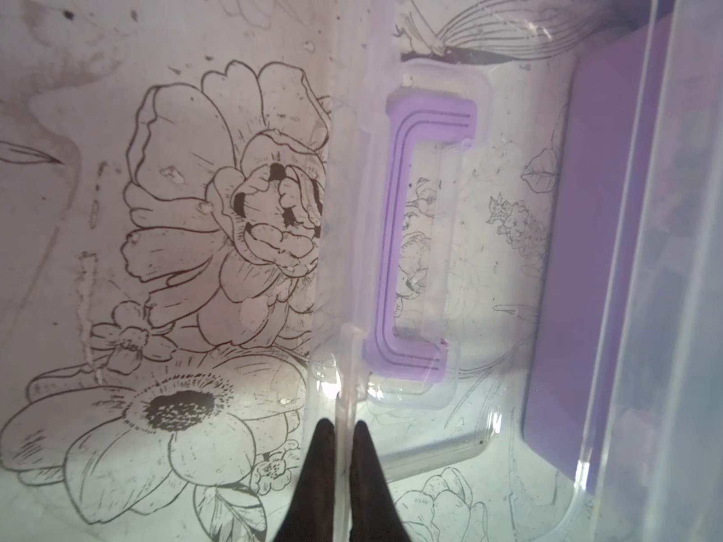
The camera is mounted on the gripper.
[INFO] the spot at (190, 452) distance from viewpoint: 4.6 inches.
[INFO] the worktop seen at (64, 281) depth value: 3.6 inches.
[INFO] depth reading for the spot at (199, 348): 4.5 inches.
[INFO] farthest of the spot at (227, 163) and the spot at (410, 141): The spot at (410, 141).
